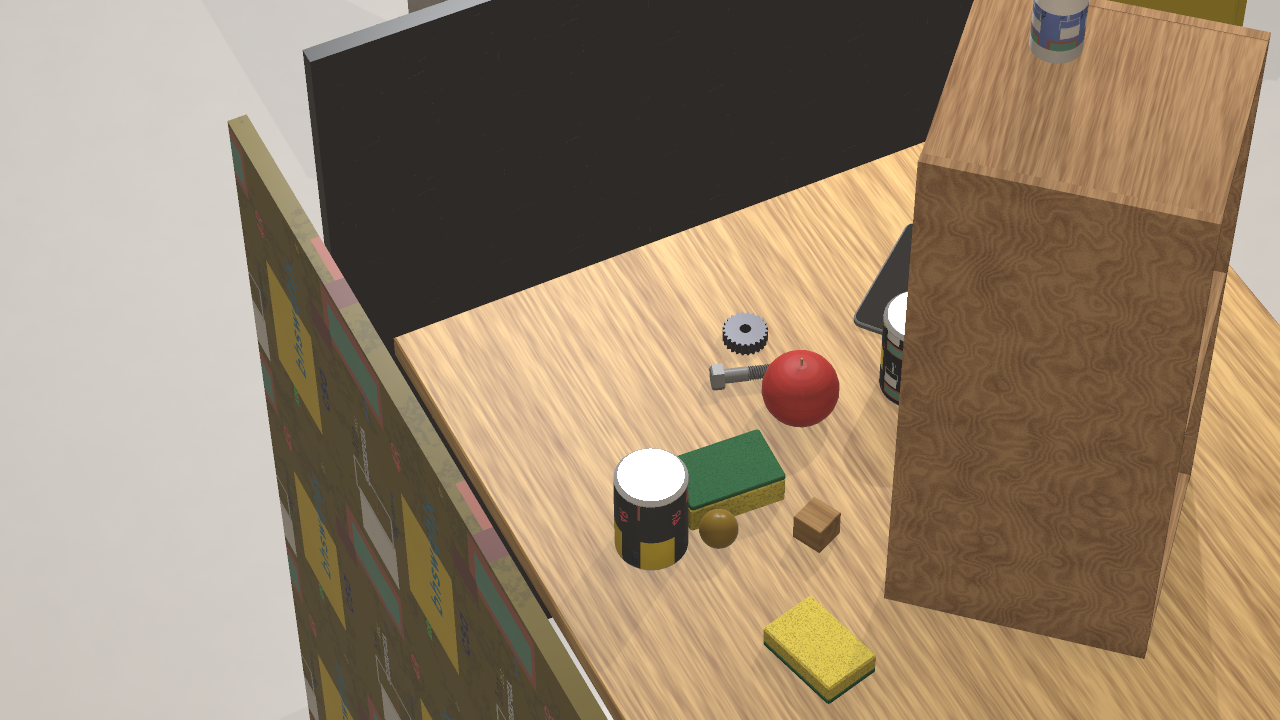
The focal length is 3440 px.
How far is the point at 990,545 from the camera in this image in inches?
129.92

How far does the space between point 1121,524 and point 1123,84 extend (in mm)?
451

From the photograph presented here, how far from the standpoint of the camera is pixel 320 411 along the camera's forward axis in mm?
3394

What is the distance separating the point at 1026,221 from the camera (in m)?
2.958

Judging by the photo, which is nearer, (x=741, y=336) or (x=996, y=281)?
(x=996, y=281)

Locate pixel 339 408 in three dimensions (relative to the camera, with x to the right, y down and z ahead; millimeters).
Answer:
(-289, 47, 3306)

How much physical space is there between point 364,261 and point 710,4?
1.540 feet

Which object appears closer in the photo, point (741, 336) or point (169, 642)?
point (741, 336)

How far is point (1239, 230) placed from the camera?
484.0 cm

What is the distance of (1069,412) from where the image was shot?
3.124 m

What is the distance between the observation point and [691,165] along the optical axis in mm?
3904

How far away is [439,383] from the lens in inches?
141.66

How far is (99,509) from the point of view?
4.527m

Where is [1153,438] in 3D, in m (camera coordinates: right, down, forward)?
(0.465, 0.071, 3.117)

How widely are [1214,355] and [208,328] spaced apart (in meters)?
1.638

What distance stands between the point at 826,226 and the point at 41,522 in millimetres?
1303

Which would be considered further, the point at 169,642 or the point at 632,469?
the point at 169,642

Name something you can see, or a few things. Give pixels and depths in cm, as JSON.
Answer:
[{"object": "bolt", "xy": [734, 375], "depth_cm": 357.9}, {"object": "sponge", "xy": [819, 649], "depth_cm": 333.8}]
